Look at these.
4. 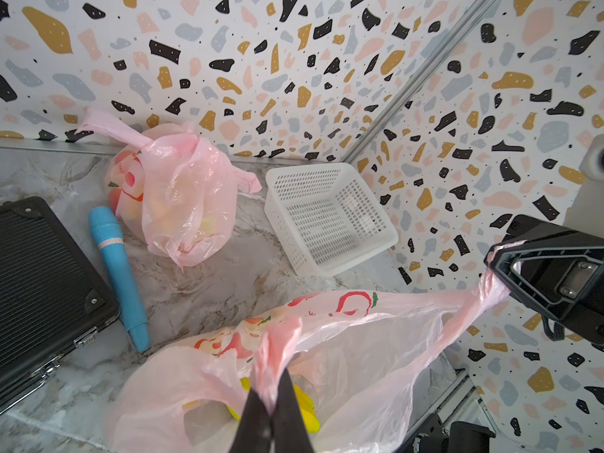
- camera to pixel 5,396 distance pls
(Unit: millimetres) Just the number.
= 234
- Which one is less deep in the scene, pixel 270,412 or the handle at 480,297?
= pixel 270,412
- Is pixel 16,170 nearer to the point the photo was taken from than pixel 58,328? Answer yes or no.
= No
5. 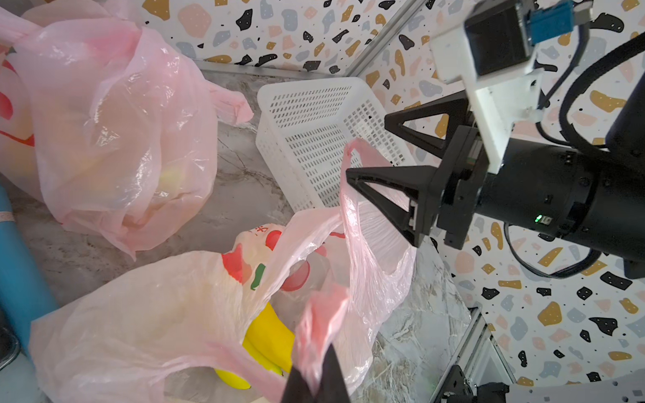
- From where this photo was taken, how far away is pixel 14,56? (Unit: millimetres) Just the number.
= 200
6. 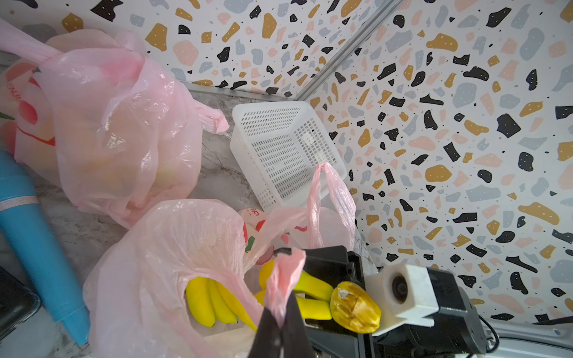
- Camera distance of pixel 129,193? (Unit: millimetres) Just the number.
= 233
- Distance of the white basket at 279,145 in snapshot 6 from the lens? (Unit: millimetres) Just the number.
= 634
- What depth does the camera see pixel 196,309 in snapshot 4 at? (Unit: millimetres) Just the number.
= 439
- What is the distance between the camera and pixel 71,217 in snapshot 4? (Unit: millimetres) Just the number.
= 396
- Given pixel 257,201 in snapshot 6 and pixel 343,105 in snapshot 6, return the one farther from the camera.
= pixel 343,105 in snapshot 6
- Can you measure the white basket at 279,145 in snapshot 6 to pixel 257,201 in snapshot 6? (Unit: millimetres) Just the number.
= 210
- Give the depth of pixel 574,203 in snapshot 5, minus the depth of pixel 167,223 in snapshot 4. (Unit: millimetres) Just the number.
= -184
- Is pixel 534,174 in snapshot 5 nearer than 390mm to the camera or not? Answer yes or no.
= Yes
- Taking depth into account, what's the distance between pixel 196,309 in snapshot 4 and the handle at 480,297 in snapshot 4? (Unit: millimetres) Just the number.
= 411
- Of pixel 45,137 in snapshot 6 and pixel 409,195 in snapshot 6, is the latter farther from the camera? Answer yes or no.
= Yes
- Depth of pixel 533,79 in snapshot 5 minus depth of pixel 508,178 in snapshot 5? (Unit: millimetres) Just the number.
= -29
